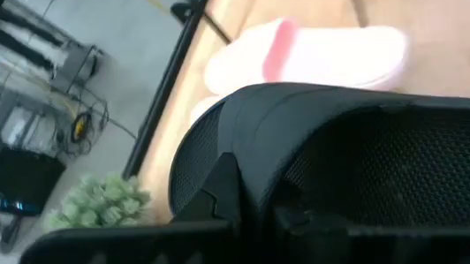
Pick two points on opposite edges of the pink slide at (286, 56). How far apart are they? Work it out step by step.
Physical span ≈ 25.5 cm
Edges: (211, 59), (406, 52)
Apparent span = √((406 - 211)² + (59 - 52)²) = 195 px
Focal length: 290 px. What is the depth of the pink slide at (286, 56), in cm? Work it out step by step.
Depth = focal length × physical span / apparent span = 290 × 25.5 / 195 = 37.9 cm
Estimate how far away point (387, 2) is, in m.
0.402
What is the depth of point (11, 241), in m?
2.311
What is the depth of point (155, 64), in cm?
227.2
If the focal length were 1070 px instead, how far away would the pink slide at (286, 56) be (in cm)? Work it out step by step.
Depth = focal length × physical span / apparent span = 1070 × 25.5 / 195 = 139.9 cm
